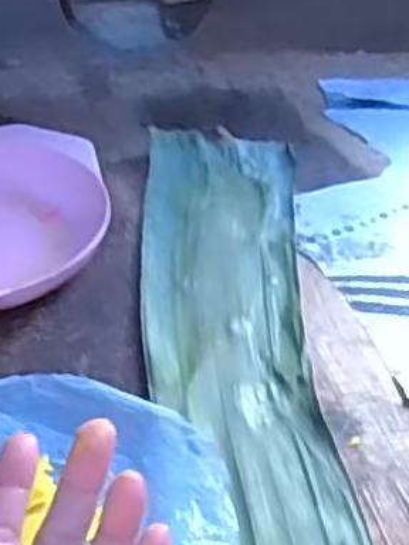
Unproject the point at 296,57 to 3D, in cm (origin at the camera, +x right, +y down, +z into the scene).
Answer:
(7.6, -17.7, 72.9)

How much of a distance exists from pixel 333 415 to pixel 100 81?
0.358 m

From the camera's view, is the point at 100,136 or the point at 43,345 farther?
the point at 100,136

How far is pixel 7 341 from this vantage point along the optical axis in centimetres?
46.5

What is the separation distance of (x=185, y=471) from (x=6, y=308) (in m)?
0.137

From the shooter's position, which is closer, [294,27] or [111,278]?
[111,278]

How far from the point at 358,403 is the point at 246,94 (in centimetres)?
32.1

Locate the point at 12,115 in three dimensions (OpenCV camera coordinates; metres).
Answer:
(-0.133, -0.109, 0.642)

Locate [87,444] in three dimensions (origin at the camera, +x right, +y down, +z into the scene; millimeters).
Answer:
(-41, 61, 314)

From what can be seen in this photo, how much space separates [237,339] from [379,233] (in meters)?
0.135

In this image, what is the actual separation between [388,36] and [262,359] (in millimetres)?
417

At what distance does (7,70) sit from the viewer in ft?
2.261

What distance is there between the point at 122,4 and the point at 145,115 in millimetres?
146

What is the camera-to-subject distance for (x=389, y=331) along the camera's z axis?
47.5cm

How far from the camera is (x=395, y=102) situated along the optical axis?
67.0 centimetres

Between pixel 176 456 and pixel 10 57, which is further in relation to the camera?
pixel 10 57

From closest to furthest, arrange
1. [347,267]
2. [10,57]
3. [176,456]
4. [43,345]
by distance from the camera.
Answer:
[176,456]
[43,345]
[347,267]
[10,57]

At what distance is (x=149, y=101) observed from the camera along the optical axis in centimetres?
66.3

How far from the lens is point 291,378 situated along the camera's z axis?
0.437 m

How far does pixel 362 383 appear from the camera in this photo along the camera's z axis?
44.2 cm

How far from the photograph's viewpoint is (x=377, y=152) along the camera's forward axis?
24.28 inches

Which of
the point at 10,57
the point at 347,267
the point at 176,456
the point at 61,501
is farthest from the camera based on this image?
the point at 10,57

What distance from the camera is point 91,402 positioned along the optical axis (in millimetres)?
421
